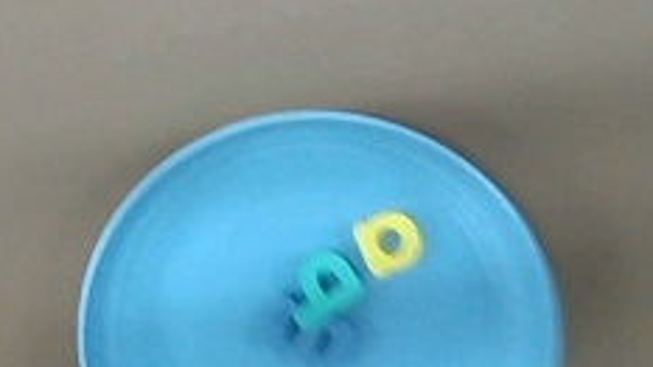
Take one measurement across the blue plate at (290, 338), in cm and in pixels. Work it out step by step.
Actual size ≈ 19.7 cm
Endpoints: (79, 338), (561, 338)
Size in pixels = 561 - 79 = 482 px
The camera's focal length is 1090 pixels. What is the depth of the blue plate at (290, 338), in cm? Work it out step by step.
Distance = focal length * actual size / size in pixels = 1090 * 19.7 / 482 = 44.5 cm
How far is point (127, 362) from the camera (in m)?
0.47
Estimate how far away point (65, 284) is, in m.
0.48
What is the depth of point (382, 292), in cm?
45.6
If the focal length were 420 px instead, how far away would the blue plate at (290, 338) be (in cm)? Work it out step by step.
Distance = focal length * actual size / size in pixels = 420 * 19.7 / 482 = 17.2 cm
